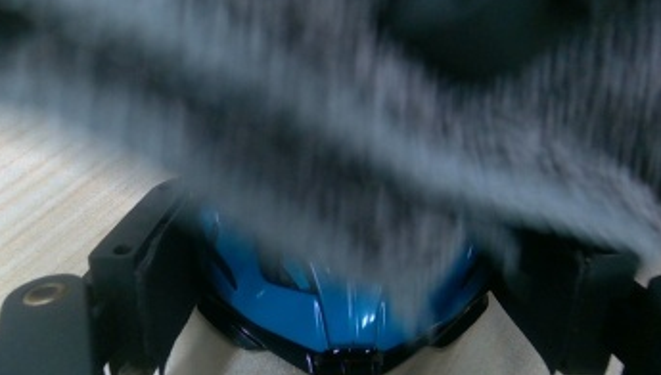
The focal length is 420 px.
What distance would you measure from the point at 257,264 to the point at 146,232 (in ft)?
0.07

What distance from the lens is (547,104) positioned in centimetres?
5.3

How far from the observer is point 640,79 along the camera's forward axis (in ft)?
0.17

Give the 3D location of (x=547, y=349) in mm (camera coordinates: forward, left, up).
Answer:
(71, -35, -27)

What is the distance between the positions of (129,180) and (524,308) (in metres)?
0.10

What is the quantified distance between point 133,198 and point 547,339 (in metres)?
0.10

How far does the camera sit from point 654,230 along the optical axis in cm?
5.4

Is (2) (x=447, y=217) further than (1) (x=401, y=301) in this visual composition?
No

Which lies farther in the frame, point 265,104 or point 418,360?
point 418,360

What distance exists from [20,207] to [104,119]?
91mm

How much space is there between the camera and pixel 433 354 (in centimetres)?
9.8

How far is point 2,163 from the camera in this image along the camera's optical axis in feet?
0.36

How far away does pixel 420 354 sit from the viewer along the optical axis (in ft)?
0.32

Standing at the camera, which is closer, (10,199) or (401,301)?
(401,301)

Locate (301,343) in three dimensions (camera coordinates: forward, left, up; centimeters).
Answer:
(7.5, 0.5, -2.8)

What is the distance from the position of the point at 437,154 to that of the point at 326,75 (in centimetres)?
1.8

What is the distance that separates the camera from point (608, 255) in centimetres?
6.2

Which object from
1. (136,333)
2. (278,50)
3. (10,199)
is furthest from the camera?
(10,199)

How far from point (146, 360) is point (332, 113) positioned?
49mm

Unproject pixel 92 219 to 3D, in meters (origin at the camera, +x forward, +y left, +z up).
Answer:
(0.106, 0.063, -0.008)

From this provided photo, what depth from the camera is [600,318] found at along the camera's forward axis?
0.06 metres

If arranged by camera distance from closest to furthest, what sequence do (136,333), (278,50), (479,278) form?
(278,50)
(136,333)
(479,278)

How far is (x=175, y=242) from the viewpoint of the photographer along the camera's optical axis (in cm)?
7.2
